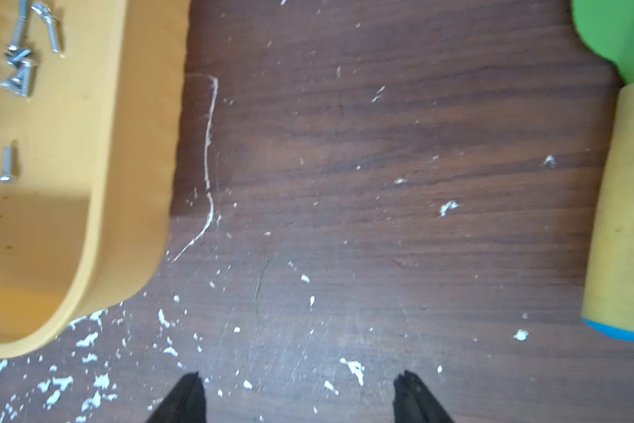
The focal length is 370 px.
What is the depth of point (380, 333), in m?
0.215
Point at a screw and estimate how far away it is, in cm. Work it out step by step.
Pixel: (42, 11)
Opposite edges: (39, 2), (62, 50)
Size in pixels = √((62 - 39)² + (50 - 2)²) = 53 px
Physical size ≈ 3.5 cm
Depth = focal length · physical size / size in pixels = 370 · 3.5 / 53 = 24.4 cm
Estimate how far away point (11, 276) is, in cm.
24.9
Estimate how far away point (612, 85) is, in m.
0.176
